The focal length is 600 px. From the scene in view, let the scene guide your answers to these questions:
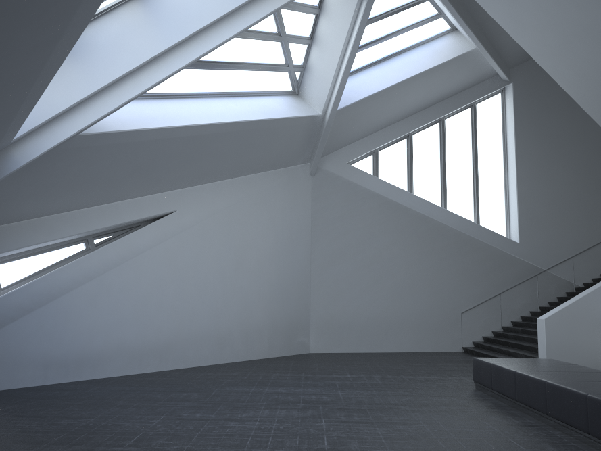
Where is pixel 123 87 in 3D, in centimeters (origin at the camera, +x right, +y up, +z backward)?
(-307, 239, -1032)

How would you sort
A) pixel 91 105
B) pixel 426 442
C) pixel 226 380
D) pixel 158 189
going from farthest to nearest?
1. pixel 158 189
2. pixel 226 380
3. pixel 91 105
4. pixel 426 442

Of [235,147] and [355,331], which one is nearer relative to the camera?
[235,147]

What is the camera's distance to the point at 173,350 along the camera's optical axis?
13.6 m

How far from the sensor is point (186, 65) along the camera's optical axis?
1083 cm

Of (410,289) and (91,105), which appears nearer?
(91,105)

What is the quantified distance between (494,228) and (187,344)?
1247 cm

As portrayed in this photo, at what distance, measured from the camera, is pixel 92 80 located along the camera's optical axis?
991 centimetres

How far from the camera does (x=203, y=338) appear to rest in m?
14.5

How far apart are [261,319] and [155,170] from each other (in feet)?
18.2

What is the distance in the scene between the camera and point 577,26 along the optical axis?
1153cm

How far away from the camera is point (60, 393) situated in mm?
9895

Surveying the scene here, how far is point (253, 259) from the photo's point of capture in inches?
646

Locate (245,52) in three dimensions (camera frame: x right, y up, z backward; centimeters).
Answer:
(-133, 421, -1450)

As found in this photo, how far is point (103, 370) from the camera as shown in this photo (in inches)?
472

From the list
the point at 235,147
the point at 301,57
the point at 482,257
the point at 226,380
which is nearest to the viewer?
the point at 226,380

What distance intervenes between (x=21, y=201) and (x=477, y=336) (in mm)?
15032

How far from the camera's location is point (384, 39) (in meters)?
18.1

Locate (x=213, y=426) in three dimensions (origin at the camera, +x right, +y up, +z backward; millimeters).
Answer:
(-1083, -2499, -7481)

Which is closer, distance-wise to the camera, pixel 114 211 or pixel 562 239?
pixel 114 211

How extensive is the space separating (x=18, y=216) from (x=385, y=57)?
40.4 ft

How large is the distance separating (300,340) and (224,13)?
409 inches

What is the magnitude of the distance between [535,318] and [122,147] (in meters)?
14.2
